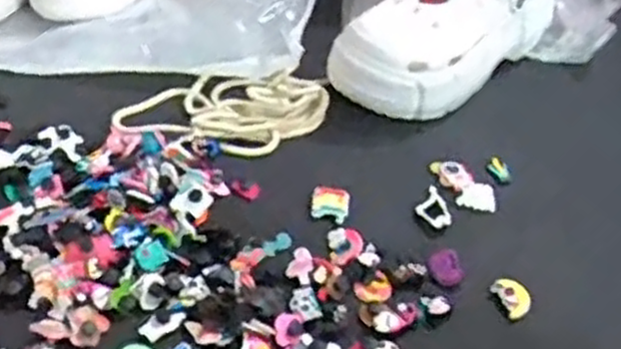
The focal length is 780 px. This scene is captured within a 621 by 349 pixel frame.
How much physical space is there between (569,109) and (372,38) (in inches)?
9.53

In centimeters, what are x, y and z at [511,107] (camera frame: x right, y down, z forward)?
(20.1, -6.7, 79.0)

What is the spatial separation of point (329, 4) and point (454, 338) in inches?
15.33

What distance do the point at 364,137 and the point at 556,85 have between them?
218 millimetres

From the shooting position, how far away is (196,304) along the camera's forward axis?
0.537 metres

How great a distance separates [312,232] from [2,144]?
0.915ft

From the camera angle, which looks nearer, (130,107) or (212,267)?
(212,267)

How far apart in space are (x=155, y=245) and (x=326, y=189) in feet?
0.480

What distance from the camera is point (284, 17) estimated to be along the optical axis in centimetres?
74.1

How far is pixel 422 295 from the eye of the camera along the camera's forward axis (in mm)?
560

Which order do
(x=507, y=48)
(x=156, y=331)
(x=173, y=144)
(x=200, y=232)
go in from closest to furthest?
(x=156, y=331) → (x=200, y=232) → (x=173, y=144) → (x=507, y=48)

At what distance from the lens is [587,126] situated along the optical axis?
0.784 metres

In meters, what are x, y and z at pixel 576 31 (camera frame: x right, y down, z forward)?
(0.269, -0.144, 0.805)

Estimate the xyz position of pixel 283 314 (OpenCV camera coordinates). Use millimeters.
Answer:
(-19, 96, 530)

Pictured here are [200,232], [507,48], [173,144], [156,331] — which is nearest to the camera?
[156,331]

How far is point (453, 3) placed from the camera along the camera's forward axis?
0.678 m

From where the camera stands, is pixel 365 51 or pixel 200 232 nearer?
pixel 200 232

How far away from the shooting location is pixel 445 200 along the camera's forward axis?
0.630 metres

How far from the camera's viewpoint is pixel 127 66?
75.4 centimetres

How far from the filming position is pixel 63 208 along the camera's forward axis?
591 mm

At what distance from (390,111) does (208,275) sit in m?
0.236

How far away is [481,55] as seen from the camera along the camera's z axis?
0.715 metres

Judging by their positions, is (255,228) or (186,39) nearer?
(255,228)
